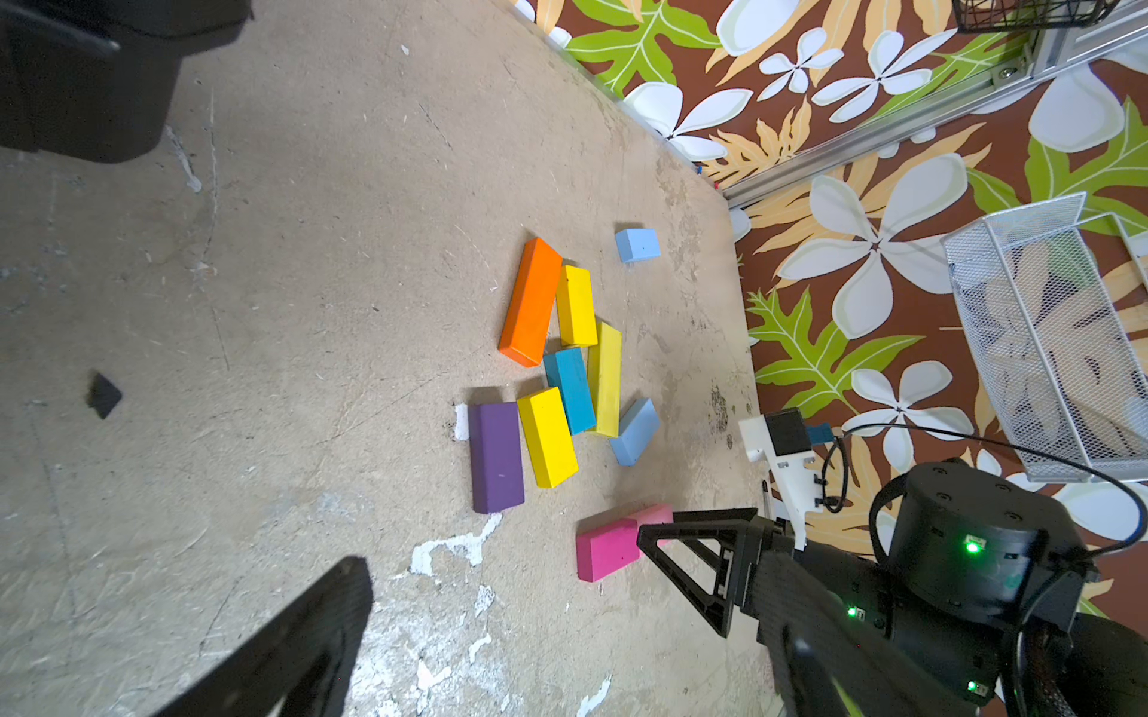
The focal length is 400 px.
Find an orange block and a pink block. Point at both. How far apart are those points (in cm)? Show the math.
Orange block: pixel (540, 270), depth ≈ 30.0 cm
Pink block: pixel (607, 546), depth ≈ 30.3 cm
Offset across the image ≈ 20.1 cm
Depth offset = 30.3 − 30.0 = 0.3 cm
Distance = √(offset across the image² + depth offset²) = √(20.1² + 0.3²) = 20.1 cm
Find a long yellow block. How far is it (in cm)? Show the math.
Pixel: (576, 297)
Opposite edges: (572, 266), (579, 346)
Size in pixels = √((579 − 572)² + (346 − 266)²) = 80 px
Actual size ≈ 6.1 cm
Depth = focal length × actual size / size in pixels = 400 × 6.1 / 80 = 30.5 cm
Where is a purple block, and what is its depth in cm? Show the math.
Pixel: (496, 449)
Opposite edges: (471, 459), (521, 456)
Size in pixels = √((521 − 471)² + (459 − 456)²) = 50 px
Actual size ≈ 3.1 cm
Depth = focal length × actual size / size in pixels = 400 × 3.1 / 50 = 24.8 cm
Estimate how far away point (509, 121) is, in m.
0.32
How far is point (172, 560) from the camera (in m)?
0.15
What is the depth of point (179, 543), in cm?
15.0
